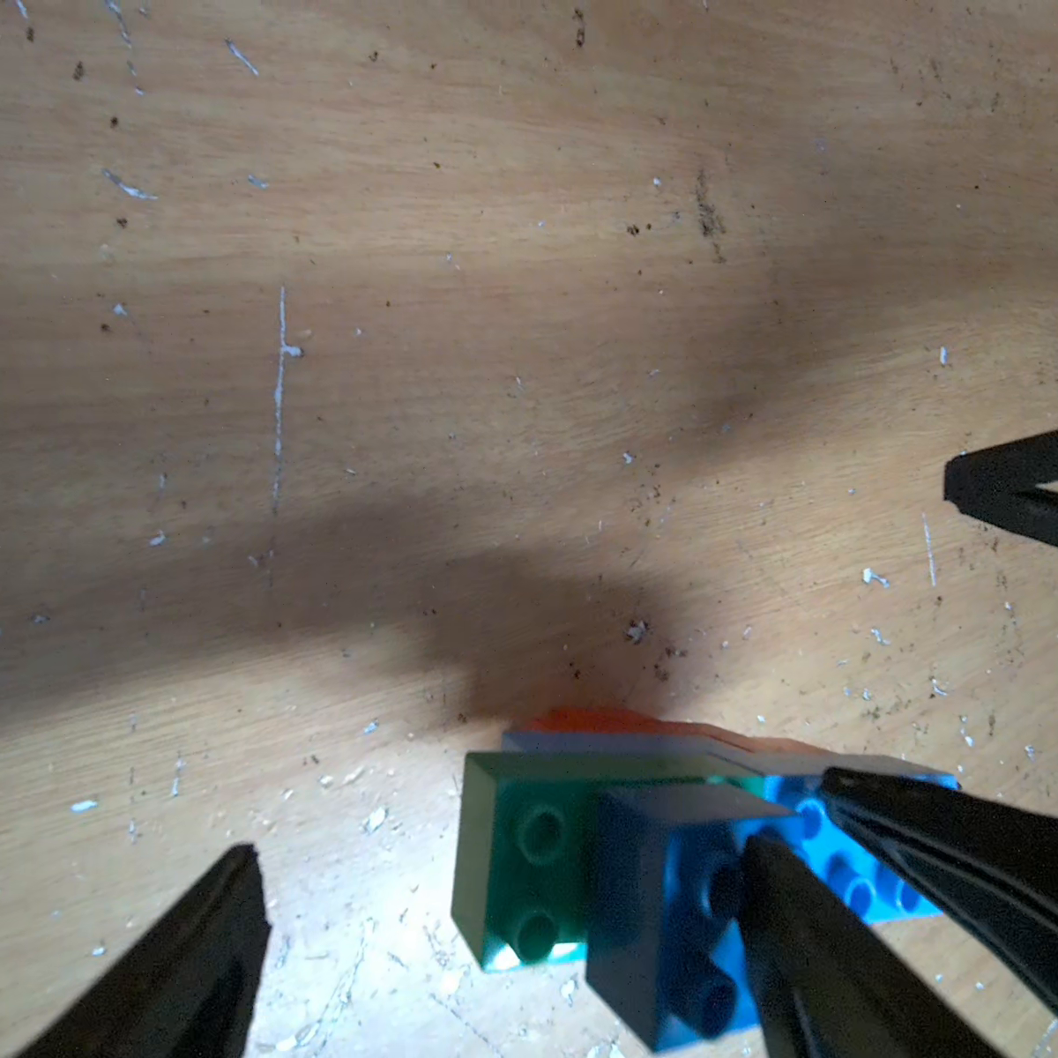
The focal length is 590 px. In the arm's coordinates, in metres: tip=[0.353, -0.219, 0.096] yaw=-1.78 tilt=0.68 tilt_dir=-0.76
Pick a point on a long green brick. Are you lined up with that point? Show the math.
Long green brick: at (529, 869)
Spot straight below the gripper: (487, 870)
Offset right in the picture ≈ 0.007 m
Offset up in the picture ≈ -0.001 m
Picture right, in the arm's axes = (cos(yaw), sin(yaw)) = (cos(-1.78), sin(-1.78)) = (-0.208, -0.978)
Picture up, in the arm's axes = (-sin(yaw), cos(yaw)) = (0.978, -0.208)
Move = offset right × picture right + offset up × picture up = 0.007 × (-0.208, -0.978) + (-0.001) × (0.978, -0.208) = (-0.002, -0.007) m
Target = tip + move = (0.353, -0.219) + (-0.002, -0.007) = (0.351, -0.226) m
Length of the move = √((-0.002)² + (-0.007)²) = 0.007 m
Lined up (within 0.02 m)? 0.007 < 0.02, so yes
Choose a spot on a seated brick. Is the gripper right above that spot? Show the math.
Seated brick: at (659, 917)
Spot straight below the gripper: (487, 870)
Offset right in the picture ≈ 0.019 m
Offset up in the picture ≈ -0.003 m
Picture right, in the arm's axes = (cos(yaw), sin(yaw)) = (cos(-1.78), sin(-1.78)) = (-0.208, -0.978)
Picture up, in the arm's axes = (-sin(yaw), cos(yaw)) = (0.978, -0.208)
Move = offset right × picture right + offset up × picture up = 0.019 × (-0.208, -0.978) + (-0.003) × (0.978, -0.208) = (-0.007, -0.018) m
Target = tip + move = (0.353, -0.219) + (-0.007, -0.018) = (0.346, -0.237) m
Length of the move = √((-0.007)² + (-0.018)²) = 0.019 m
Lined up (within 0.02 m)? 0.019 < 0.02, so yes
